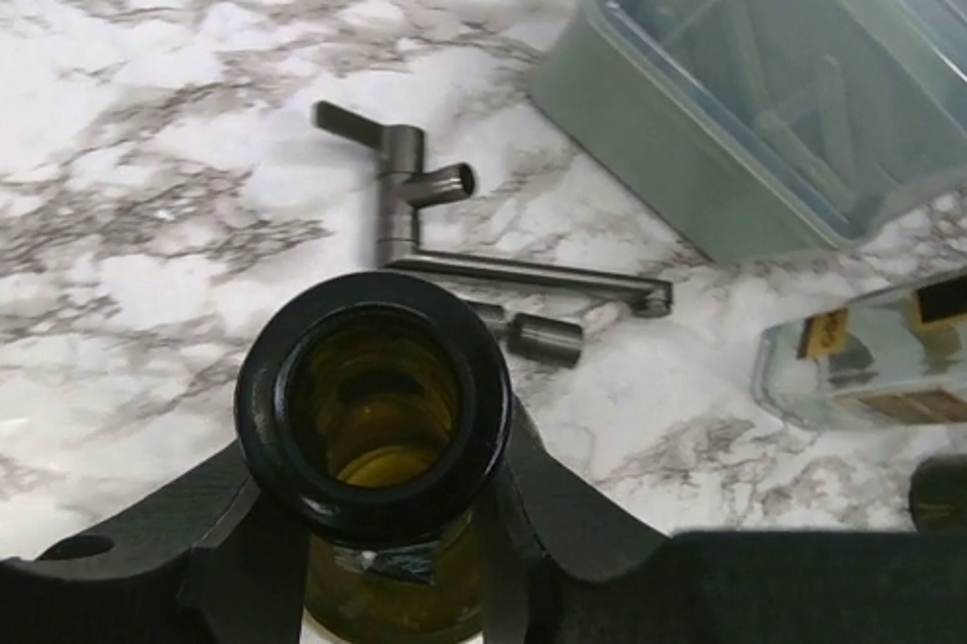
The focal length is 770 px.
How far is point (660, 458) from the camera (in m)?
0.483
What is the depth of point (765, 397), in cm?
50.9
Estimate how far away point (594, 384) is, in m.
0.478
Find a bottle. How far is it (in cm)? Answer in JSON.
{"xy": [944, 351], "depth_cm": 38.5}
